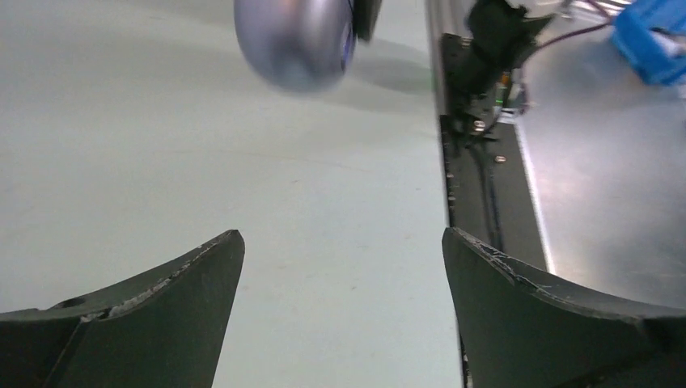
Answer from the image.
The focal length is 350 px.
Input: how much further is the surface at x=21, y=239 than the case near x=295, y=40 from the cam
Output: 21.9 centimetres
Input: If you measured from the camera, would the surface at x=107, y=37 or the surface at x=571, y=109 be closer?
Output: the surface at x=107, y=37
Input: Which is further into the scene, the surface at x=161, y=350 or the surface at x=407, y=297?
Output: the surface at x=407, y=297
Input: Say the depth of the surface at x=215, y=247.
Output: 11.9 centimetres
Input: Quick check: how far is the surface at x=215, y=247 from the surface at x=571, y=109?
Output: 61.6 centimetres
